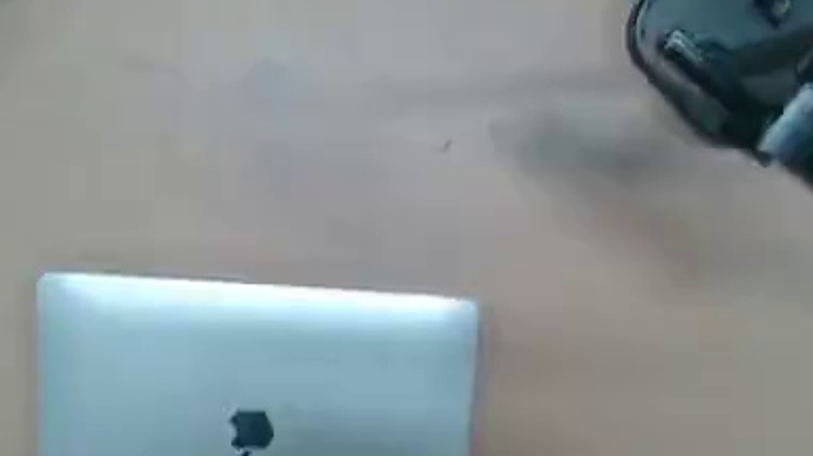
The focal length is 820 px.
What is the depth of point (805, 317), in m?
0.573
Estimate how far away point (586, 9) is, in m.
0.542
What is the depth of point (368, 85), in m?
0.550
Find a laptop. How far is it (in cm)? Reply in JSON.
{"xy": [234, 427], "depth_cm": 57.7}
